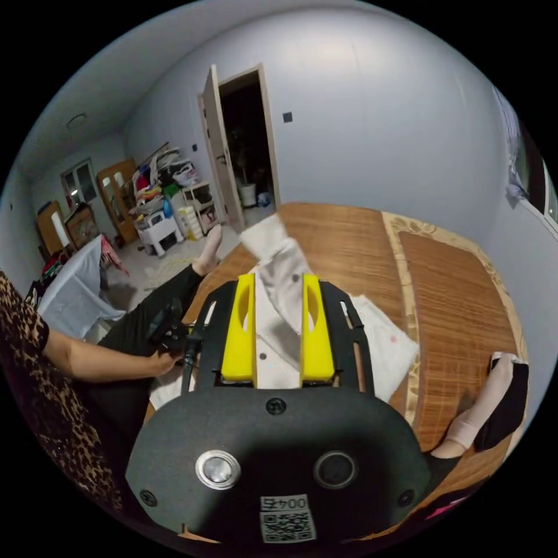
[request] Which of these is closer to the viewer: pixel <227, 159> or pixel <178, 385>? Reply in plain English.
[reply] When pixel <227, 159> and pixel <178, 385> are compared by distance to the camera, the closer is pixel <178, 385>.
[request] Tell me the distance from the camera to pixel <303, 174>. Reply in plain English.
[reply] From the viewpoint of this photo, pixel <303, 174> is 1.57 metres away.
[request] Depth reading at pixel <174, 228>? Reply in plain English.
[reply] As far as I can tell, pixel <174, 228> is 2.17 metres from the camera.
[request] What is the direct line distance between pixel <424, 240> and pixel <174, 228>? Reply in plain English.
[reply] Between pixel <424, 240> and pixel <174, 228>, the distance is 2.99 metres.
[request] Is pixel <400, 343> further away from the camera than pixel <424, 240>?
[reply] No.
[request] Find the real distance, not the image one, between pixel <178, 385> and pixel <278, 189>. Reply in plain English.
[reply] The straight-line distance between pixel <178, 385> and pixel <278, 189> is 2.11 metres.
